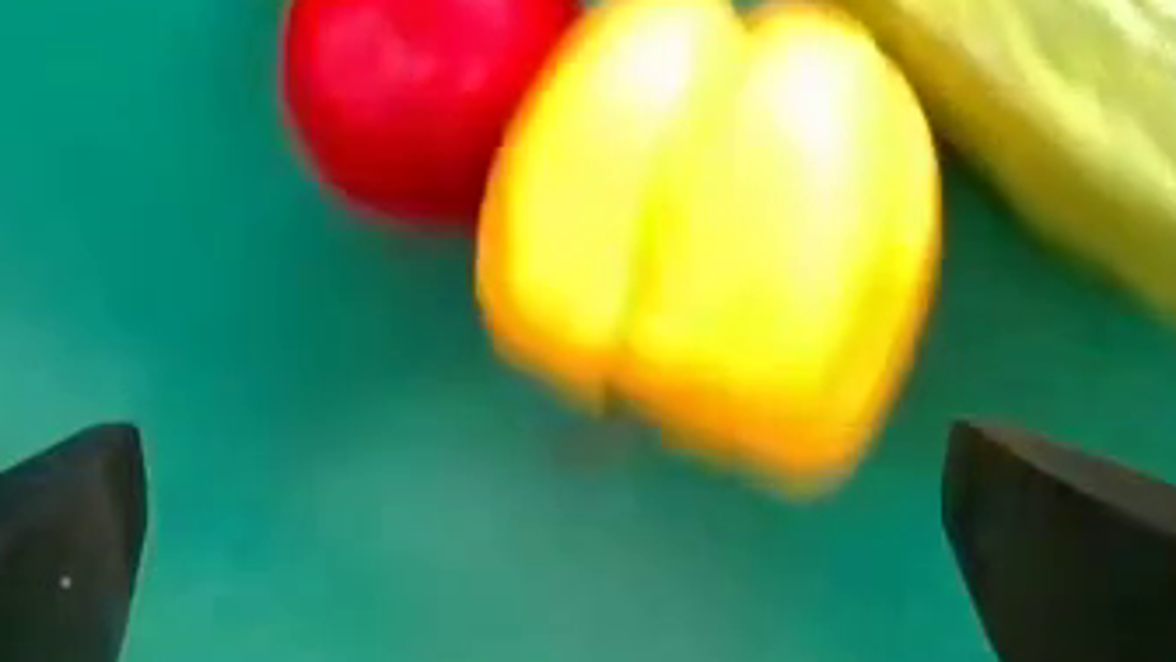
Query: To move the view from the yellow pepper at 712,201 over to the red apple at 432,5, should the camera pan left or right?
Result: left
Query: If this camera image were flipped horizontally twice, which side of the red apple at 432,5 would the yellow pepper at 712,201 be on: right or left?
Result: right
